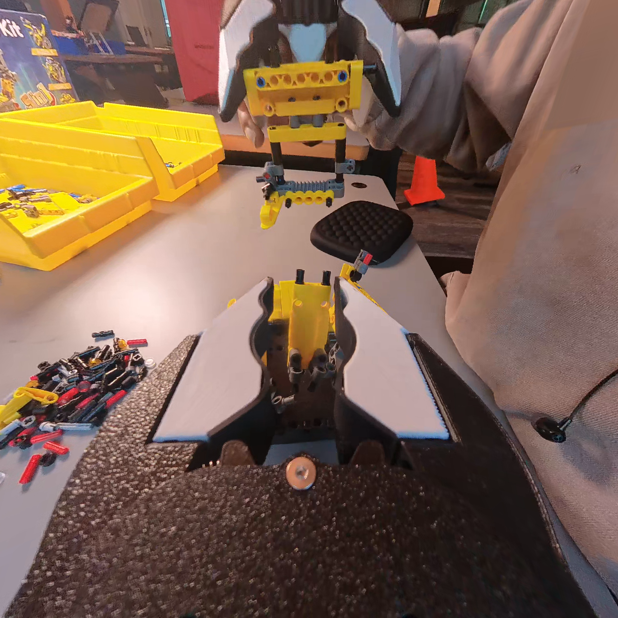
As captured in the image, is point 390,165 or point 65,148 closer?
point 65,148

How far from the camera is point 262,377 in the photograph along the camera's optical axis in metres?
0.078

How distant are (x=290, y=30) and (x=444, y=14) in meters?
1.045

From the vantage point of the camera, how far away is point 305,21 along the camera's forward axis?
7.45 inches

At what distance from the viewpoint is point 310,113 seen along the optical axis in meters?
0.159

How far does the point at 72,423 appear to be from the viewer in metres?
0.185

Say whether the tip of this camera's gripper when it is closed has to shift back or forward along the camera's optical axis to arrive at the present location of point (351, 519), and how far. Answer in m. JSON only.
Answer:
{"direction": "back", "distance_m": 0.107}

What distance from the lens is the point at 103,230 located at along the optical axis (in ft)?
1.166

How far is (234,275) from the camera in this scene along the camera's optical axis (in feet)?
1.073

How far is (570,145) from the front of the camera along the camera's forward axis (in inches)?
6.87

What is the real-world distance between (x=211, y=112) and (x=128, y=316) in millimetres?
832

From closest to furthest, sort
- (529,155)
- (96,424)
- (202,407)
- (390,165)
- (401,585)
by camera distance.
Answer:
(401,585)
(202,407)
(96,424)
(529,155)
(390,165)

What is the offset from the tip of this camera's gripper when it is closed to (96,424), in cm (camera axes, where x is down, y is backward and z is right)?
(9.7, -3.3, -15.2)

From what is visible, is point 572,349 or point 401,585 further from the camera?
point 572,349

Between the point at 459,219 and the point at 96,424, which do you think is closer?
the point at 96,424

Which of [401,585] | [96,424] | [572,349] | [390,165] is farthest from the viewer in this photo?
[390,165]

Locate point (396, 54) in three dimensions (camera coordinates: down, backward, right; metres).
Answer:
(-0.154, -0.157, 0.053)

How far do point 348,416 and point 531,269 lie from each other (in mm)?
197

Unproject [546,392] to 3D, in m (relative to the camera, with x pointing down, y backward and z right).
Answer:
(0.055, -0.170, 0.156)

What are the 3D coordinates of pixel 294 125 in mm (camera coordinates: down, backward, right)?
(-113, -161, -9)

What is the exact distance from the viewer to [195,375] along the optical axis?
0.078 metres

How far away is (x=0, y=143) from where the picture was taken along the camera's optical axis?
16.53 inches

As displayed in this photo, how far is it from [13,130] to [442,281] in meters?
0.688

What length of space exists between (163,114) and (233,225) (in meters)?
0.350

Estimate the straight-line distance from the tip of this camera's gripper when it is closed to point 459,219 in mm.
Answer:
2445

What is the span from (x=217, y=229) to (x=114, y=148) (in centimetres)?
18.7

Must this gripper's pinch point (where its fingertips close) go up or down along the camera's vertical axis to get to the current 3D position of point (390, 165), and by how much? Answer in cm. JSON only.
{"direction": "up", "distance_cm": 42.4}
